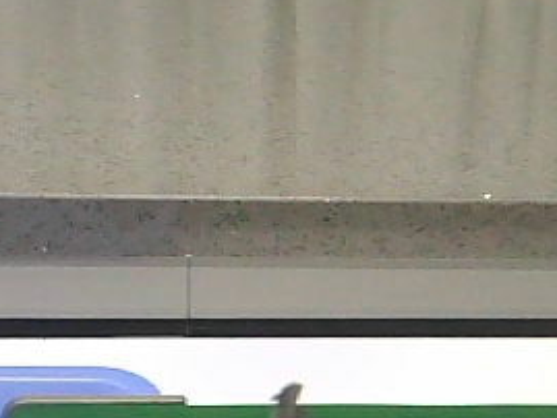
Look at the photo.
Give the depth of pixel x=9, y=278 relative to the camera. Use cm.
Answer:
Somewhere near 60.7 cm.
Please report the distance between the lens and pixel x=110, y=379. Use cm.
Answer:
Roughly 52.3 cm.
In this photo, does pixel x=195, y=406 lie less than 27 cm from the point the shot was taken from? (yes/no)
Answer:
no
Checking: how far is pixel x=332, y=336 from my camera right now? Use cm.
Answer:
63.3 cm.
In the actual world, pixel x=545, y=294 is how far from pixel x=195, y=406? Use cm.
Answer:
Somewhere around 28.0 cm.
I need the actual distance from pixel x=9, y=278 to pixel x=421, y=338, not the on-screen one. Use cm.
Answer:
Straight line: 25.5 cm.
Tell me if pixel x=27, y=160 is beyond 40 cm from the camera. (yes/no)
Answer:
yes
